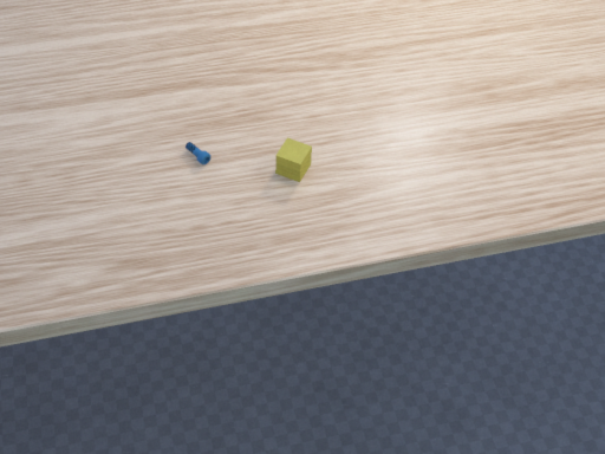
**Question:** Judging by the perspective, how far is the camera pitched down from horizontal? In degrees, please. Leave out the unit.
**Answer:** 52

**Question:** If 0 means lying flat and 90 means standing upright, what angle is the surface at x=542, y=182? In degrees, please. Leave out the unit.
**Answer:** 0

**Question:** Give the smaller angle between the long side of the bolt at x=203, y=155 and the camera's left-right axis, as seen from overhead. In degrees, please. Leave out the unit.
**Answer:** 45

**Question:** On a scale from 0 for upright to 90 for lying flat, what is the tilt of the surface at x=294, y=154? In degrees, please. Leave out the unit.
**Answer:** 89

